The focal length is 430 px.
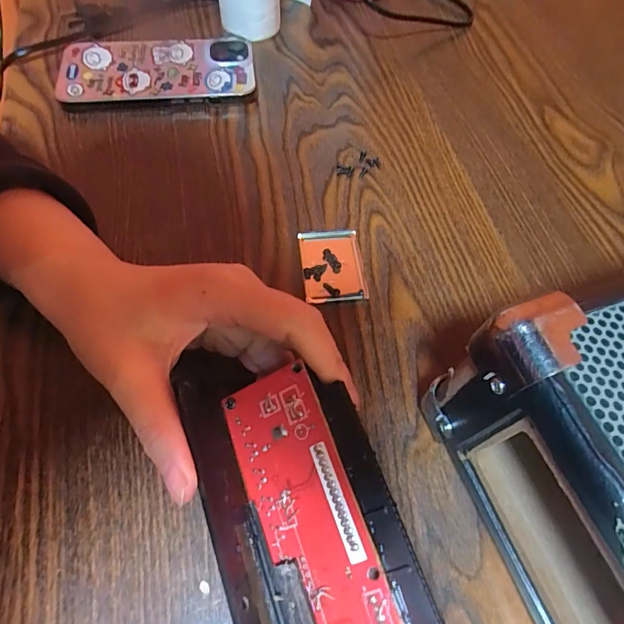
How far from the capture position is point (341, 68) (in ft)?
1.234

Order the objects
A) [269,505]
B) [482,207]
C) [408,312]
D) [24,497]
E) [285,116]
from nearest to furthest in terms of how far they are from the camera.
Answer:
[269,505] → [24,497] → [408,312] → [482,207] → [285,116]

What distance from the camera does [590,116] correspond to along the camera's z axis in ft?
1.102

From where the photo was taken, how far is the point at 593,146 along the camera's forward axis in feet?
1.058

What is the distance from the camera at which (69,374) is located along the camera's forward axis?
0.235m

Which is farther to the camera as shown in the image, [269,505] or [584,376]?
[269,505]

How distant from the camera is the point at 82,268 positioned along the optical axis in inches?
7.56

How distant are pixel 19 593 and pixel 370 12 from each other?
1.512 feet

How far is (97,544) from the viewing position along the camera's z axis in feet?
0.632

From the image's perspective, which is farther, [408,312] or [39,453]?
[408,312]

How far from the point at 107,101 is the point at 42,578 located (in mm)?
316

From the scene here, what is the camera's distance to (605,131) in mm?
331

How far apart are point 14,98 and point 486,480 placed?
419mm

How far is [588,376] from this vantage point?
0.129 meters

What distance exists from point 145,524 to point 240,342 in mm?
93

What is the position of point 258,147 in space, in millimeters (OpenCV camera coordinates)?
(-40, -124, 325)

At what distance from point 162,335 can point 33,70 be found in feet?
1.105

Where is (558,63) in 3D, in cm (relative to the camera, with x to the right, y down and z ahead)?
(20.6, -20.7, 35.5)

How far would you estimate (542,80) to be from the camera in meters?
0.351

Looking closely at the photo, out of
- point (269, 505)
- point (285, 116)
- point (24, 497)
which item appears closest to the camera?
point (269, 505)

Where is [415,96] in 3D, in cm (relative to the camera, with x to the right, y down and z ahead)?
(8.5, -17.8, 35.2)

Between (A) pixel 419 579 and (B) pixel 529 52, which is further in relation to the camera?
(B) pixel 529 52

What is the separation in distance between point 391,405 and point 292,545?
9.6 centimetres
